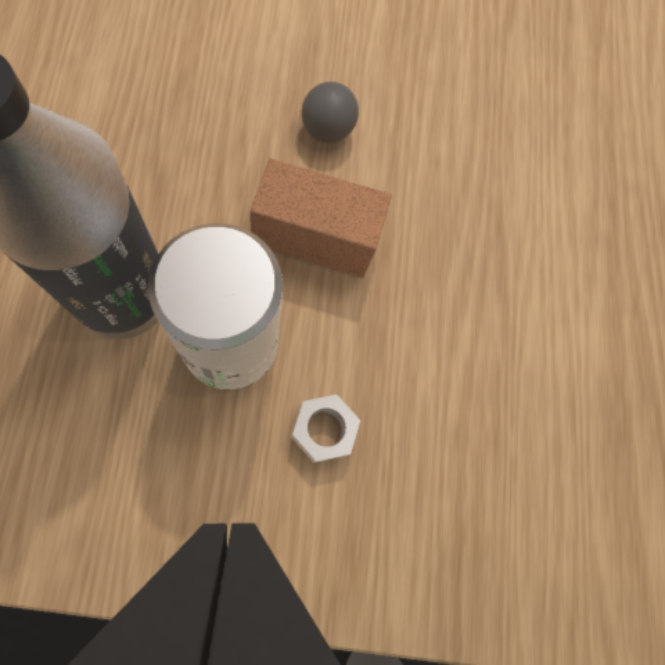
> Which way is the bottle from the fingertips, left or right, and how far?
left 8 centimetres
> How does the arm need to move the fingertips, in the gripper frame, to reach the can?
left 1 centimetre / up 5 centimetres / forward 14 centimetres
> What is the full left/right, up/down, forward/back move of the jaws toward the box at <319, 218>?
right 4 centimetres / up 11 centimetres / forward 24 centimetres
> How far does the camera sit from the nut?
about 36 centimetres
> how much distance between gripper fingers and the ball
about 34 centimetres
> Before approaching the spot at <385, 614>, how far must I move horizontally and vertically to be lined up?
right 8 centimetres / down 14 centimetres
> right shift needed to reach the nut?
yep
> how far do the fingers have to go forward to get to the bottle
about 11 centimetres
